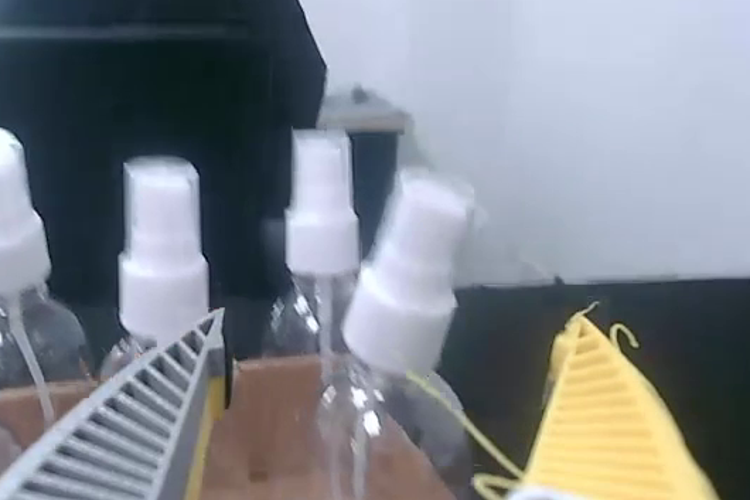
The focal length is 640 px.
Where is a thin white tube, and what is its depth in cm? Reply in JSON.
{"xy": [14, 308], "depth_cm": 20.2}
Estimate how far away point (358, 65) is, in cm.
181.9
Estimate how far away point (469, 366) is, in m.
0.431
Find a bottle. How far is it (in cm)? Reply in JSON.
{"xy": [163, 262], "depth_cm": 16.5}
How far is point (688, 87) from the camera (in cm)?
104.3
